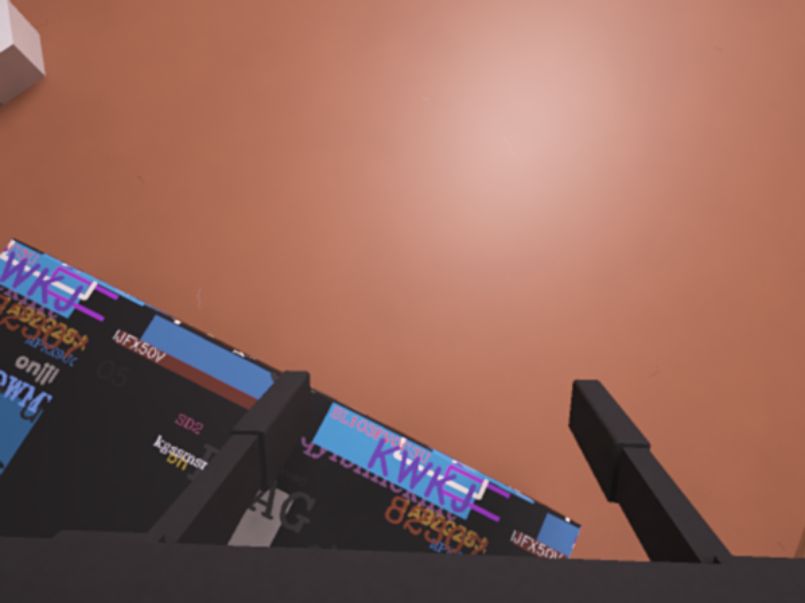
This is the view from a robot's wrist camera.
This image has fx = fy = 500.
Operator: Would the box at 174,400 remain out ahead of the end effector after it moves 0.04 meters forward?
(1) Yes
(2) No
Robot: (2)
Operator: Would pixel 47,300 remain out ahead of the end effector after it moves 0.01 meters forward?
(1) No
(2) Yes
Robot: (2)
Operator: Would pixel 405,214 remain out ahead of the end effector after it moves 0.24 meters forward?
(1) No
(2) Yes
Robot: (1)
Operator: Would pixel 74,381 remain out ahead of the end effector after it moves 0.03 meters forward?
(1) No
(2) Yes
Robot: (1)
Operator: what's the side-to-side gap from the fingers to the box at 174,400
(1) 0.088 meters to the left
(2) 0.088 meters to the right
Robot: (1)
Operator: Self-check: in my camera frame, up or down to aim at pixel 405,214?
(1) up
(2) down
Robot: (1)
